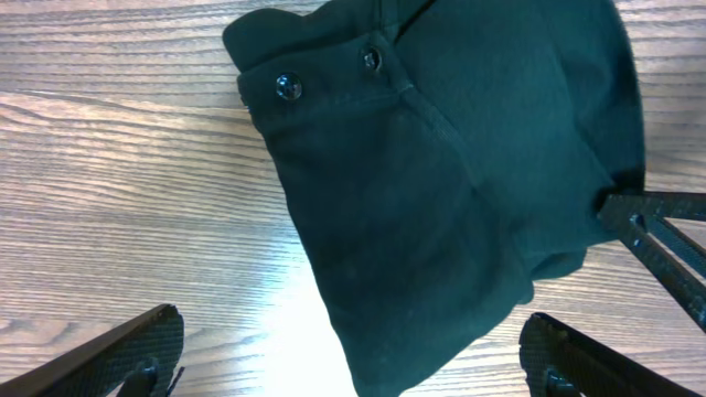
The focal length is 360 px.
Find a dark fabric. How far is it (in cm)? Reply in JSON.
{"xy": [452, 154], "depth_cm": 21.8}
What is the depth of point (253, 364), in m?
0.283
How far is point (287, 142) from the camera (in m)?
0.212
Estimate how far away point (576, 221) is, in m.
0.236
